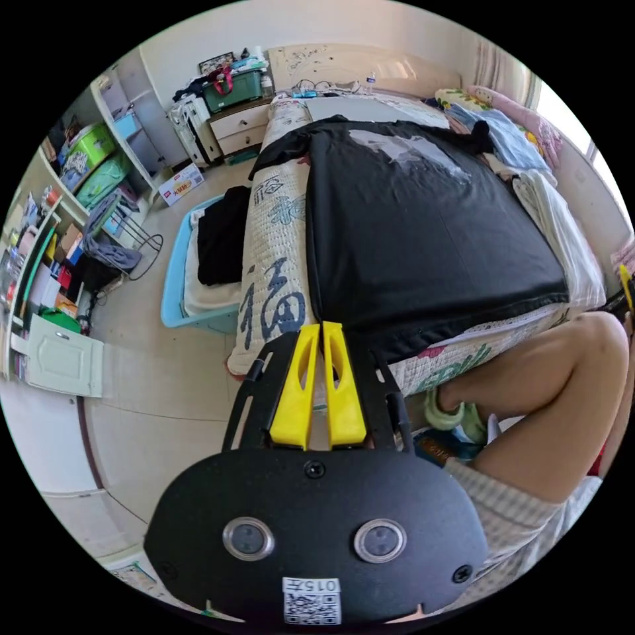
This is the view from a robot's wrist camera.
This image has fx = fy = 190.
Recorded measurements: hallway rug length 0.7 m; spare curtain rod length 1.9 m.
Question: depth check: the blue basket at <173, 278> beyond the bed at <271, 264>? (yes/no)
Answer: yes

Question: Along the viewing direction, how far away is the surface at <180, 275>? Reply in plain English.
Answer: Depth: 61.1 cm.

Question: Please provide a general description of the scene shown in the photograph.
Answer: The photograph shows a bedroom in which a black shirt is spread out on a bed with a patterned cover, while a person with bare legs sits nearby. A blue basket holding clothing stands on the floor beside the bed, and cluttered shelves line the left side of the room. A black gripper with yellow fingers is visible in the foreground.

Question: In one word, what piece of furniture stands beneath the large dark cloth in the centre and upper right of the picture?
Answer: Bed

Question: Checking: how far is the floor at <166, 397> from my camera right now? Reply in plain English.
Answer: Close to 72.7 cm.

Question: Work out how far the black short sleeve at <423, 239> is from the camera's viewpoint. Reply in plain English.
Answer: About 21.2 cm.

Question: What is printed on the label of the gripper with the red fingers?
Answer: The gripper's fingers are yellow rather than red, and its label bears a QR code.

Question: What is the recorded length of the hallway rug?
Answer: The recorded length is 0.7 m.

